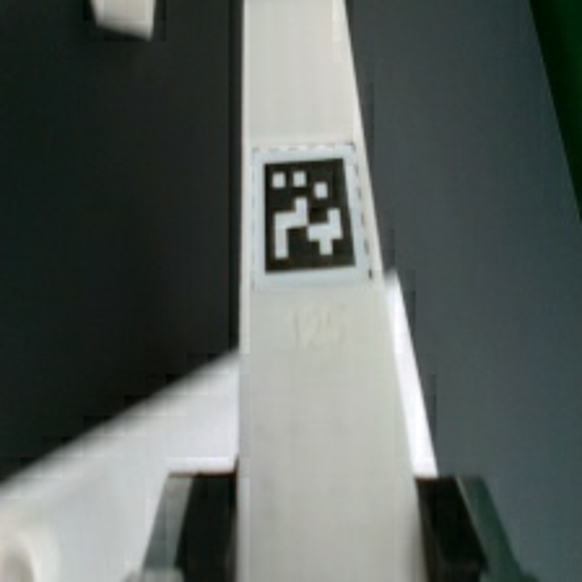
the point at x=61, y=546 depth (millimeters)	211
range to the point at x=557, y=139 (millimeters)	306
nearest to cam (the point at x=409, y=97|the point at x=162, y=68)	point at x=162, y=68
